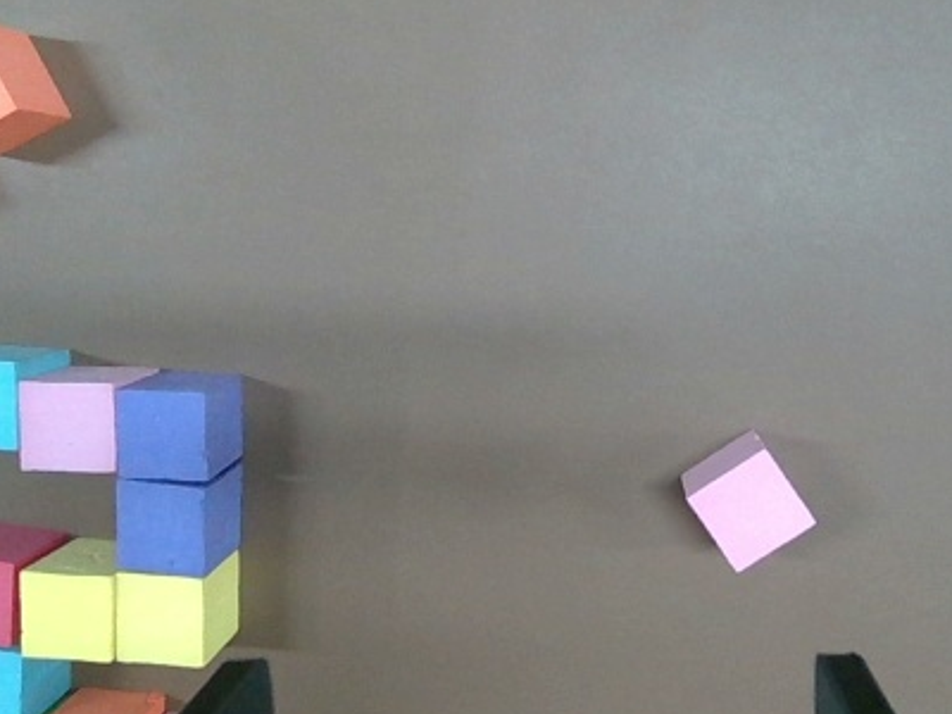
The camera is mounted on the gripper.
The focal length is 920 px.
In the frame, the yellow block at (177, 619) relative to the pink block at (741, 496) is on the left.
Looking at the image, the yellow block at (177, 619) is positioned relative to the pink block at (741, 496) in this vertical direction: down.
